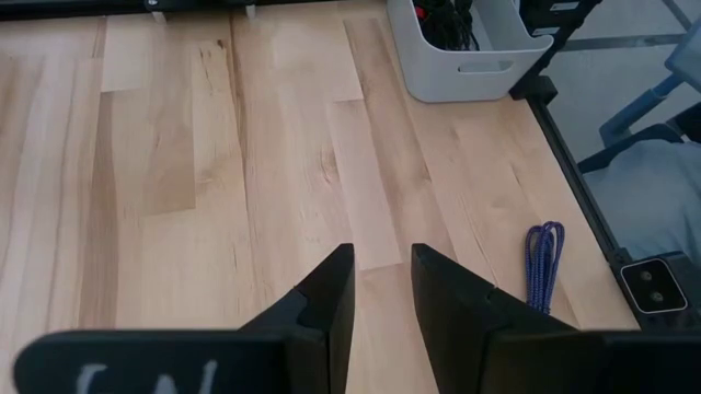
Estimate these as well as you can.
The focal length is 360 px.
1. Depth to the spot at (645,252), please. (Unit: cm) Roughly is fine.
The estimated depth of the spot at (645,252) from the camera is 64 cm.
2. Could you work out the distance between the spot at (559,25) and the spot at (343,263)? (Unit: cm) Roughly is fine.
The real-world distance between the spot at (559,25) and the spot at (343,263) is approximately 66 cm.
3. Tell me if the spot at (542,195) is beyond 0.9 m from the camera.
no
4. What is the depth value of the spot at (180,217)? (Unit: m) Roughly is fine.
Seen from the camera, the spot at (180,217) lies at a depth of 0.32 m.
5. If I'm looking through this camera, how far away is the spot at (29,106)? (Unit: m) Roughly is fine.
The spot at (29,106) appears at a camera distance of 0.36 m.
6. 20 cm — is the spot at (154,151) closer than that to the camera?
no
